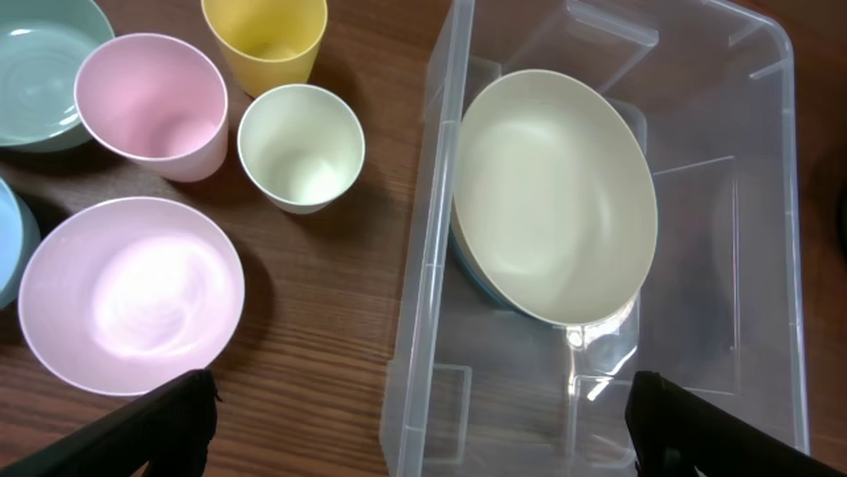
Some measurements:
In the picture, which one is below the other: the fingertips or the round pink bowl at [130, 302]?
the fingertips

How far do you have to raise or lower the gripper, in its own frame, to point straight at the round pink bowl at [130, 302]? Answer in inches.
down 3.8 in

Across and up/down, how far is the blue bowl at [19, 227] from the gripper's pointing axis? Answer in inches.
left 9.3 in / down 1.2 in

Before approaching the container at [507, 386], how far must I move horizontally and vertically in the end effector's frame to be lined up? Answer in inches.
right 2.8 in / down 7.9 in

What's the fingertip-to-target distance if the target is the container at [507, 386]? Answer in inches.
11.6 in

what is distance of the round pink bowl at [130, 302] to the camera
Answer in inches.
11.5 in

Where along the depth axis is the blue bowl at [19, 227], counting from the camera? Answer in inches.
9.7 in

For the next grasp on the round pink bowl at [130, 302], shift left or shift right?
left

